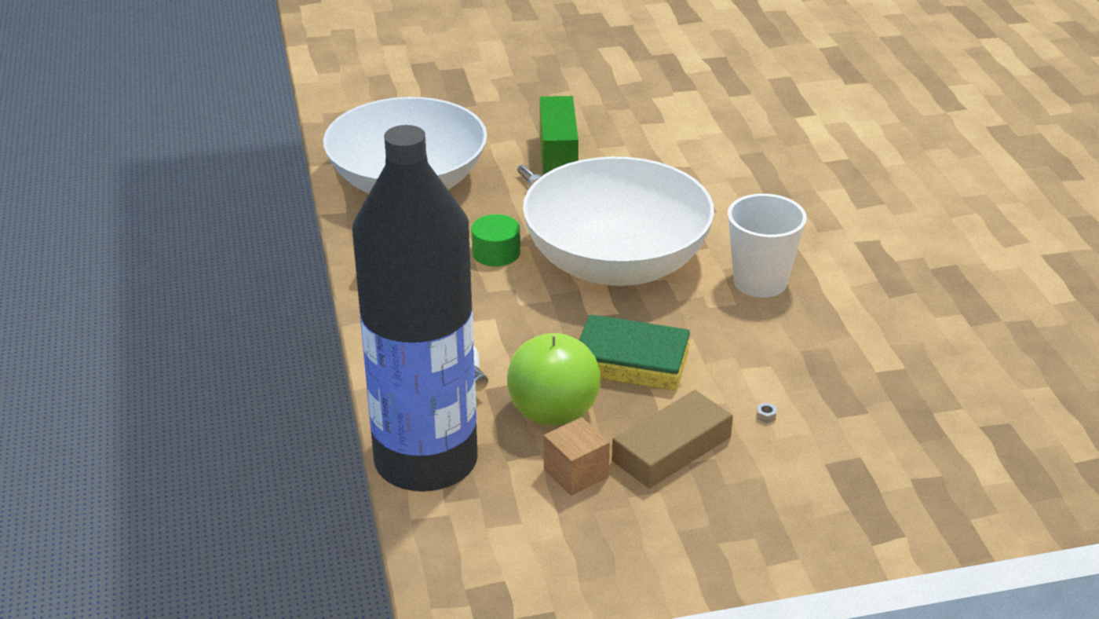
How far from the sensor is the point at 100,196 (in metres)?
2.907

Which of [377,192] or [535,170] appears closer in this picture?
[377,192]

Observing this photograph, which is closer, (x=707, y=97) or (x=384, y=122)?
(x=384, y=122)

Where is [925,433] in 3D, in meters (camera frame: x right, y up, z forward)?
(0.323, -0.106, 1.314)

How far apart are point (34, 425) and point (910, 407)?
1.528 m

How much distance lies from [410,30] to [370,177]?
1.442ft

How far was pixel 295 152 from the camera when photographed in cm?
303.5

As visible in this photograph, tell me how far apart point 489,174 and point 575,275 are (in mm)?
243

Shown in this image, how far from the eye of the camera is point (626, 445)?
49.68 inches

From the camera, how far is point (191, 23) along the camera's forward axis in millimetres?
3494

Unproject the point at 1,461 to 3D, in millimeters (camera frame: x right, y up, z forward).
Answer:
(-829, -230, 2314)

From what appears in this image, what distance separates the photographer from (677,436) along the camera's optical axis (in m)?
1.271

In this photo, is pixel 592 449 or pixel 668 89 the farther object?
pixel 668 89

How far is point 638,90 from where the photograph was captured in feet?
5.907

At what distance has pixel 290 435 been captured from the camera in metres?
2.360

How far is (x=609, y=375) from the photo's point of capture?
4.481 feet

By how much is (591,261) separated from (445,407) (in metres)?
0.271

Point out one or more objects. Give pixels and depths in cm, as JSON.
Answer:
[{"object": "cylinder", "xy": [495, 239], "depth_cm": 149.6}, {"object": "cup", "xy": [761, 253], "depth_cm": 143.2}]
